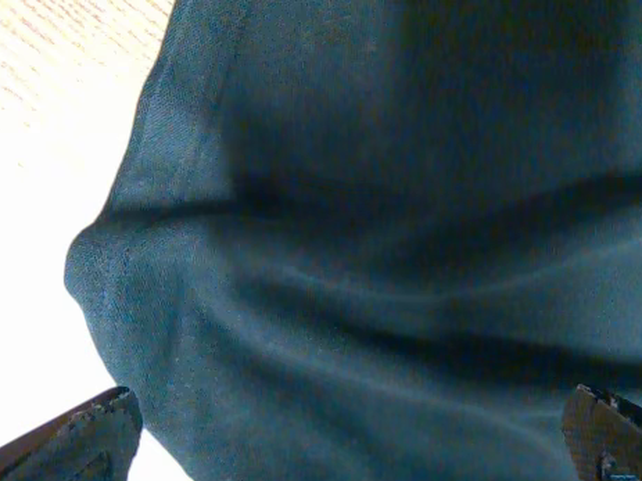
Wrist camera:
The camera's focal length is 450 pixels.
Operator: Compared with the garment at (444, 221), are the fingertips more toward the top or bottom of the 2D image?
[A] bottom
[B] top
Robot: [A]
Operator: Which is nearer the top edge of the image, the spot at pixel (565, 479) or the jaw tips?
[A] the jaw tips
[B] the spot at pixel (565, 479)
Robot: [A]
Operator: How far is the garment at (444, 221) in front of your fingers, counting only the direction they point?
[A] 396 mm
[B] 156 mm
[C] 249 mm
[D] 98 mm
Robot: [D]
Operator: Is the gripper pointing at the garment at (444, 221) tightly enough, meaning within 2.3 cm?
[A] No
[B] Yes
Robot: [A]
